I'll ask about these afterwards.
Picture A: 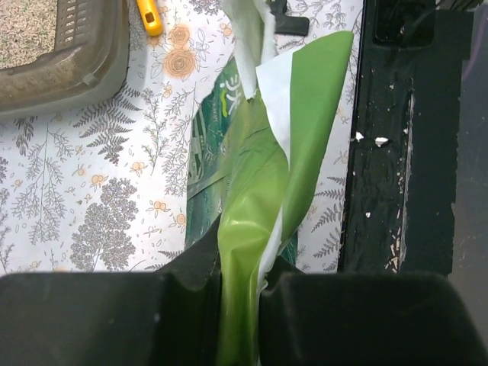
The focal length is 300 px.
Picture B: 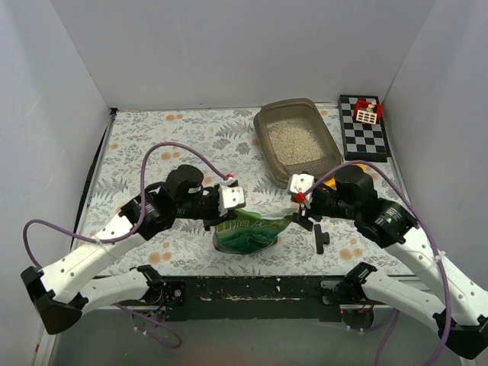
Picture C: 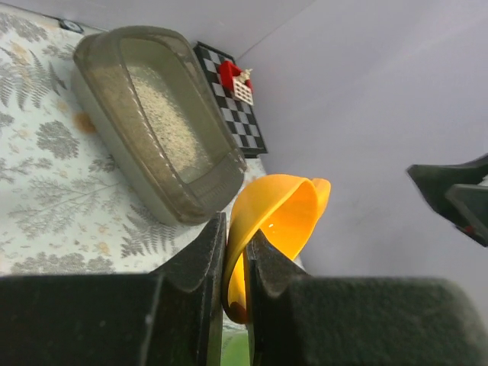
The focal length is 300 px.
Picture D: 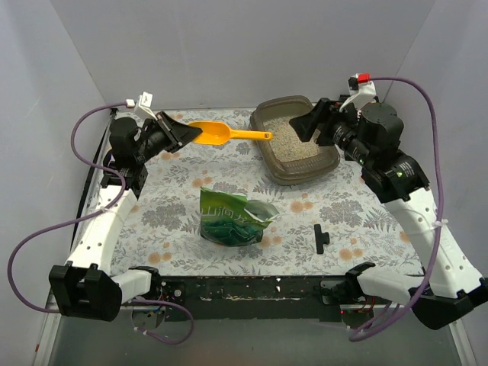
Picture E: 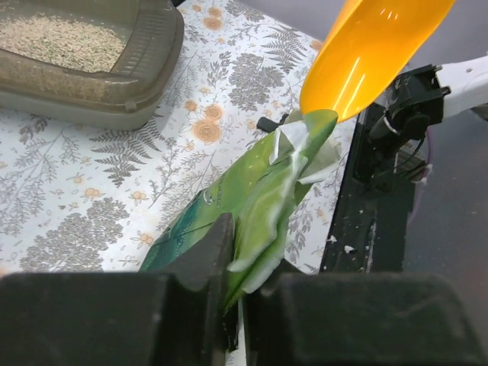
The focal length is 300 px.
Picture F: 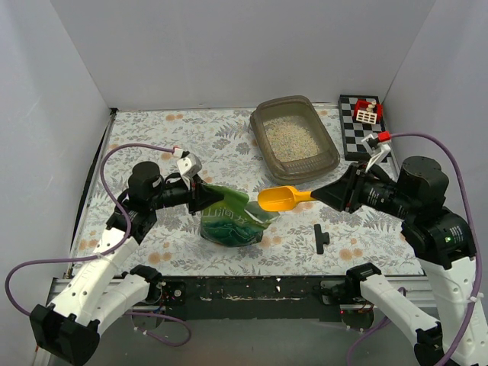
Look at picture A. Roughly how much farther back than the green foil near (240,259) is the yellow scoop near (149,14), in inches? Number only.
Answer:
12.4
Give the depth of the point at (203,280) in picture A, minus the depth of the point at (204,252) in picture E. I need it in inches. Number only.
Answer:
-1.0
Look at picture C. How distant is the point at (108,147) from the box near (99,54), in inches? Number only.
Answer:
5.5
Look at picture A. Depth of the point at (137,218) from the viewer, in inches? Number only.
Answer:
15.3
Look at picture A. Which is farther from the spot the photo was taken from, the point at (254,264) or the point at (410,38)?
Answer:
point at (410,38)
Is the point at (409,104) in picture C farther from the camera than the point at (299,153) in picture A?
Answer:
Yes
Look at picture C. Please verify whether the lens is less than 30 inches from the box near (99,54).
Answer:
Yes
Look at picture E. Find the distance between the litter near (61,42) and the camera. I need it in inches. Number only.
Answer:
18.3
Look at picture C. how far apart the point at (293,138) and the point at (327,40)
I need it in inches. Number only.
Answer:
10.7
